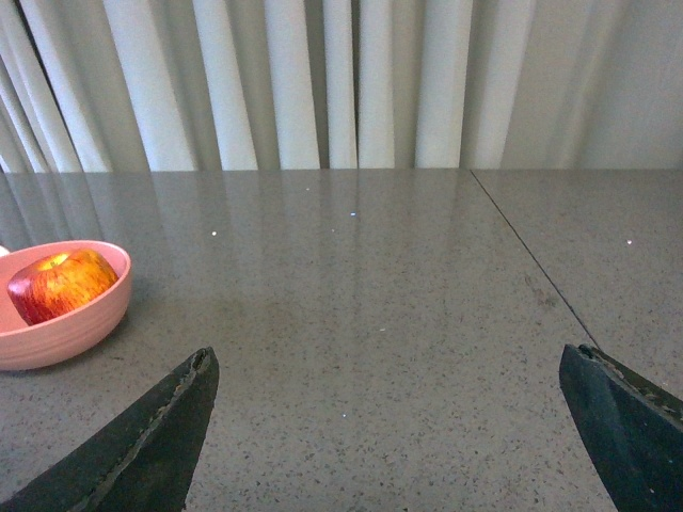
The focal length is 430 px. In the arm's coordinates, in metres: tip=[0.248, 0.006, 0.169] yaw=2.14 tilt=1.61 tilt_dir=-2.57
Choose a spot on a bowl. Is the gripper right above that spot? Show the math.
Bowl: pixel (64, 332)
Where the gripper would land: below the picture
Gap right in the picture: about -0.203 m
Gap up in the picture: about 0.154 m
Picture right, in the arm's axes = (cos(yaw), sin(yaw)) = (cos(2.14), sin(2.14)) = (-0.539, 0.842)
Picture up, in the arm's axes = (-sin(yaw), cos(yaw)) = (-0.842, -0.539)
Move = gap right * picture right + gap up * picture up = -0.203 * (-0.539, 0.842) + 0.154 * (-0.842, -0.539) = (-0.020, -0.254) m
Goal = tip + move = (0.248, 0.006) + (-0.020, -0.254) = (0.228, -0.248) m
Length of the move = sqrt((-0.020)^2 + (-0.254)^2) = 0.255 m
Lined up (within 0.02 m)? 0.255 >= 0.02, so no
